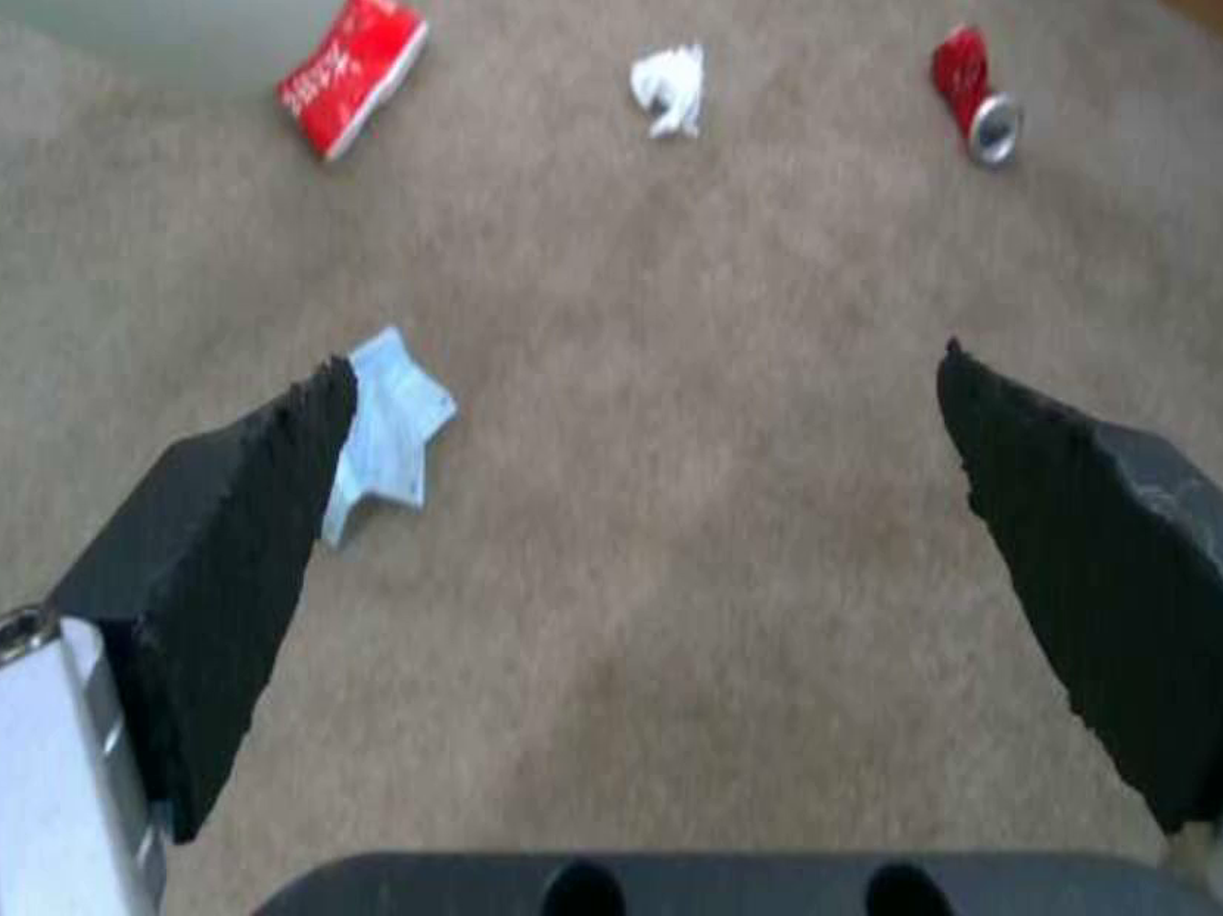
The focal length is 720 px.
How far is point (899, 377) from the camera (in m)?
0.625
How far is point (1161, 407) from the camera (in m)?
0.660
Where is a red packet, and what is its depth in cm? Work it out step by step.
Location: (372, 44)
Edge pixels: (305, 131), (398, 5)
Apparent size = sqrt((398 - 305)**2 + (131 - 5)**2) = 157 px
Physical size ~ 14.4 cm
Depth = focal length * physical size / apparent size = 720 * 14.4 / 157 = 66.0 cm
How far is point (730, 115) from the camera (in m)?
0.747
